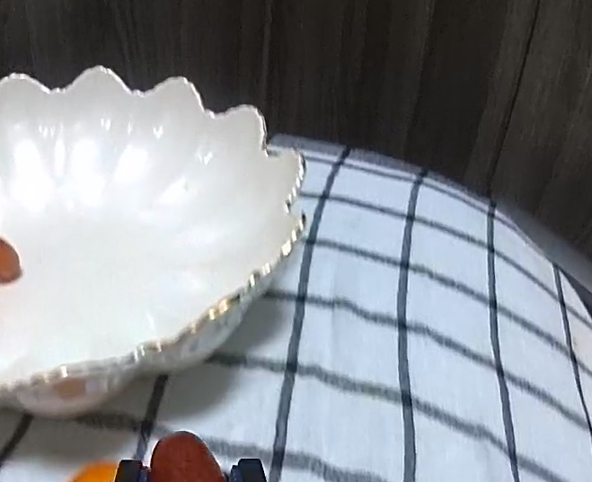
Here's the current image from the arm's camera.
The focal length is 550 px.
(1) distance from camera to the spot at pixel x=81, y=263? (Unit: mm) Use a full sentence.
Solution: Measured from the camera, the spot at pixel x=81, y=263 is 299 mm away.
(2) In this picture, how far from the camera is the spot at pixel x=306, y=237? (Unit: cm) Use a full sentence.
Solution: From where the picture was taken, the spot at pixel x=306, y=237 is about 35.4 cm away.
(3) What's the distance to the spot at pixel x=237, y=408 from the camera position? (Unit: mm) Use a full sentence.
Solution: The estimated depth of the spot at pixel x=237, y=408 from the camera is 239 mm.
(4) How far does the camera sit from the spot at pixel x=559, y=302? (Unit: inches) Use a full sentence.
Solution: The z-distance from the camera to the spot at pixel x=559, y=302 is 13.2 in.
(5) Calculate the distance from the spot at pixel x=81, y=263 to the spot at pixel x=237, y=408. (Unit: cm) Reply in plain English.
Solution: Straight-line distance, the spot at pixel x=81, y=263 to the spot at pixel x=237, y=408: 13.0 cm.
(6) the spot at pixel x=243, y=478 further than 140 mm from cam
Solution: no
